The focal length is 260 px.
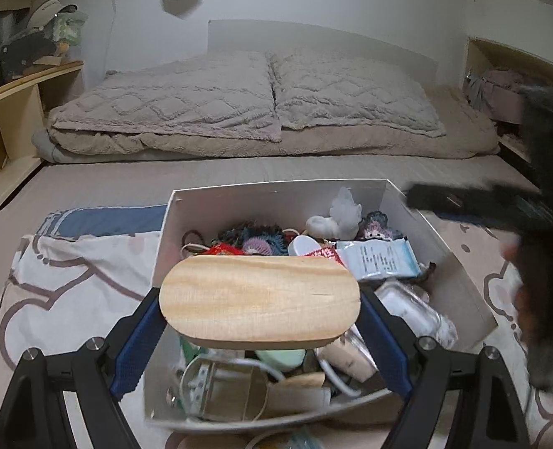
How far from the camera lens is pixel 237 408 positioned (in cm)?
14.7

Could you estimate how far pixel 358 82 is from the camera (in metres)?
0.745

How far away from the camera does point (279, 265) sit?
11.0cm

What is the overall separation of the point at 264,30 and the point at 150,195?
800 mm

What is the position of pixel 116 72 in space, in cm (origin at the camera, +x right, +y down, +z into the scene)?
(-64.8, -63.1, 76.0)

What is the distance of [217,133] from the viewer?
63.9cm

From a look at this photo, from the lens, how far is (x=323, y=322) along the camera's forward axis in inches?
3.78

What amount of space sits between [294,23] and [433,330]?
3.571 feet

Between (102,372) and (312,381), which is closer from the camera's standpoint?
(102,372)

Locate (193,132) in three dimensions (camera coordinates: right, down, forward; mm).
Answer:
(-219, -247, 625)

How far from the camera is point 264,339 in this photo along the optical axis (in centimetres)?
9.1

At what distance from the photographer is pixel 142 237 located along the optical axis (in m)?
0.362

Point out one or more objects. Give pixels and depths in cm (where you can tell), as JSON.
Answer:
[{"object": "pale headboard", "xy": [302, 36], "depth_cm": 83.6}, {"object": "cartoon-print cover", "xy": [66, 269], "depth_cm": 28.8}, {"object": "wall niche", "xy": [510, 78]}, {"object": "wide bed", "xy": [219, 174], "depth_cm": 59.2}, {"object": "white box", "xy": [460, 269], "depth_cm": 22.2}]

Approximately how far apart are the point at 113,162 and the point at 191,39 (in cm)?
58.9

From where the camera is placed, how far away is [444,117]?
86.7 centimetres

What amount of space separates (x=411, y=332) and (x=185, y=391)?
159 mm

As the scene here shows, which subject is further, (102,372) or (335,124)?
(335,124)

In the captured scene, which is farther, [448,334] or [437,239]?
[437,239]
